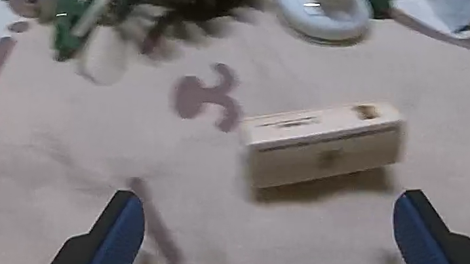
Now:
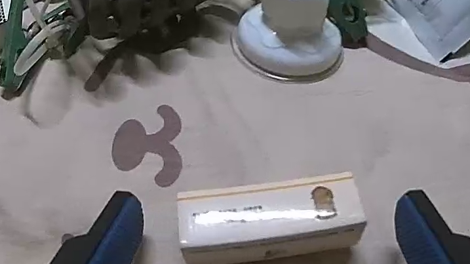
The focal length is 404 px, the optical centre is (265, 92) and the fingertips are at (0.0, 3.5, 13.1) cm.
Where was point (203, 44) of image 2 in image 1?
[247, 13]
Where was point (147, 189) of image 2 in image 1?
[210, 134]
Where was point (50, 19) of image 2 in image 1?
out of view
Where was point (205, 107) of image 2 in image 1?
[257, 64]
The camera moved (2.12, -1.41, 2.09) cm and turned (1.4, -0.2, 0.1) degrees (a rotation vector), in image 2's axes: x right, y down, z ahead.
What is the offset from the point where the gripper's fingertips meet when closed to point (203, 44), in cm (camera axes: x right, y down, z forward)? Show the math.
Same point in image 1: (247, 13)
Lens distortion: small
Without the rotation = (247, 13) rotated by (-1.4, 0.2, -0.1) degrees = (248, 23)
Disparity in x = 248 − 203 = 45 px
Pixels from centre = 248 − 265 = -17 px
Depth = (focal length × move right − pixels from centre × move ahead) / disparity = (404 × 2.12 − (-17) × 2.09) / 45 = (856.48 − (-35.53)) / 45 = 892.01 / 45 = 19.8 cm
Right of the camera = (x − centre x) × depth / focal length = (203 − 265) × 19.8 / 404 = -3.0 cm
Down from the camera = (y − centre y) × depth / focal length = (44 − 92) × 19.8 / 404 = -2.4 cm
Offset = (right, down, depth) − fingertips = (-3.0, -2.4, 19.8) − (0.0, 3.5, 13.1) = (-3.0, -5.9, 6.7) cm
Is that point where the fingertips would close? no
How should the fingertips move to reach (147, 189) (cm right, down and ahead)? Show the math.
Same point in image 1: (210, 134)
Lens distortion: too large to triangulate
Depth by eye ≈ 13.8 cm
Right of the camera ≈ -4.2 cm
Down from the camera ≈ 3.5 cm
Offset = (right, down, depth) − fingertips = (-4.2, 3.5, 13.8) − (0.0, 3.5, 13.1) = (-4.2, 0.0, 0.7) cm
Is that point where the fingertips would close? maybe
